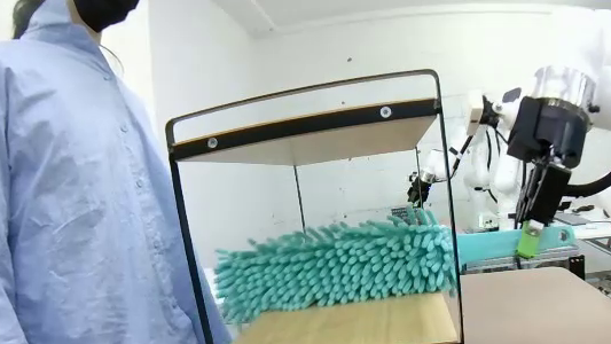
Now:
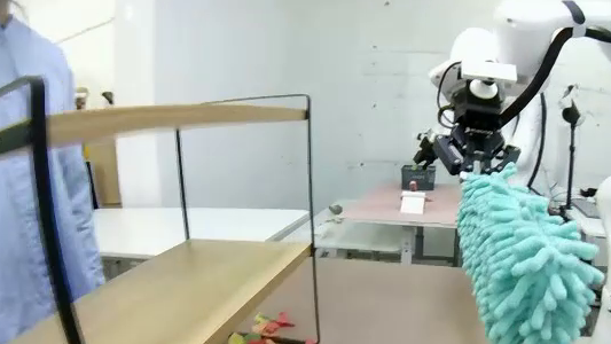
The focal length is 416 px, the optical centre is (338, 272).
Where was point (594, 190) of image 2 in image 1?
[568, 203]
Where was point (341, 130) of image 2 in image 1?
[322, 186]
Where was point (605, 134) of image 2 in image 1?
hidden
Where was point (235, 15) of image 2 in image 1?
[216, 84]
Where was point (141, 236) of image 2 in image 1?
hidden
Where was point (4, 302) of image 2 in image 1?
[146, 331]
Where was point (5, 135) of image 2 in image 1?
[394, 106]
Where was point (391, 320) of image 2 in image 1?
[475, 312]
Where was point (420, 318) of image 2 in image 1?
[495, 307]
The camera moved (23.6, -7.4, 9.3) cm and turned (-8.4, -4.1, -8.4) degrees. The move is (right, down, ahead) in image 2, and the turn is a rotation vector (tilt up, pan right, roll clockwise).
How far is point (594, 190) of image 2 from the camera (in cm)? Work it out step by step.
Same point in image 1: (568, 203)
Lens distortion: too large to triangulate
Depth by eye ≈ 238.0 cm
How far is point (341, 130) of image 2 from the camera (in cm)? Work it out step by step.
Same point in image 1: (322, 186)
Lens distortion: too large to triangulate
Depth by eye ≈ 334.7 cm
